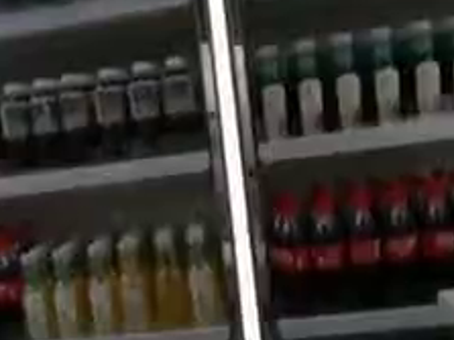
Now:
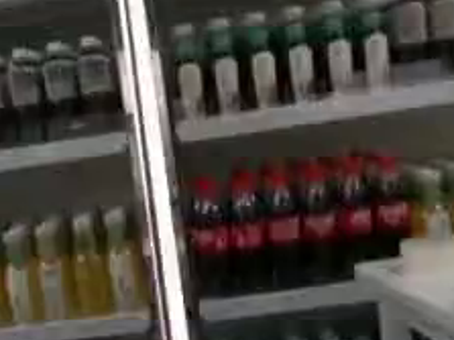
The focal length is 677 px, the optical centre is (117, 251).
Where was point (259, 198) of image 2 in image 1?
[340, 218]
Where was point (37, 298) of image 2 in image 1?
[118, 310]
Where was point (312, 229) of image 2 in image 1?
[393, 251]
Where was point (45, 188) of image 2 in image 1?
[131, 203]
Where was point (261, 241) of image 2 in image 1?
[341, 261]
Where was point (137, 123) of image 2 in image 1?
[219, 142]
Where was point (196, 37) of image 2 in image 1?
[280, 58]
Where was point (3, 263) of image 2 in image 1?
[86, 275]
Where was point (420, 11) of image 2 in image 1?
out of view
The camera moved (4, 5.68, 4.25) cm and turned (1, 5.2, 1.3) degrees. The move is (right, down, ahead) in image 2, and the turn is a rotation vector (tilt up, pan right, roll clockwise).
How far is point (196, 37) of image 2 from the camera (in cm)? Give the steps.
Match in image 1: (280, 58)
Lens distortion: small
Without the rotation = (280, 58) rotated by (-1, -5.2, -1.3) degrees = (211, 71)
Parallax in y = 71 - 37 = 34 px
Pixels from centre = 71 - 251 = -180 px
Depth = (focal length * move down - pixels from centre * move ahead) / parallax = (677 * 5.68 - (-180) * 4.25) / 34 = (3845.36 - (-765)) / 34 = 4610.36 / 34 = 135.6 cm
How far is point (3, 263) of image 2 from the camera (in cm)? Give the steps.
Match in image 1: (86, 275)
Lens distortion: small
Without the rotation = (86, 275) rotated by (-1, -5.2, -1.3) degrees = (25, 289)
Parallax in y = 289 - 263 = 26 px
Pixels from centre = 289 - 251 = 38 px
Depth = (focal length * move down - pixels from centre * move ahead) / parallax = (677 * 5.68 - 38 * 4.25) / 26 = (3845.36 - 161.5) / 26 = 3683.86 / 26 = 141.7 cm
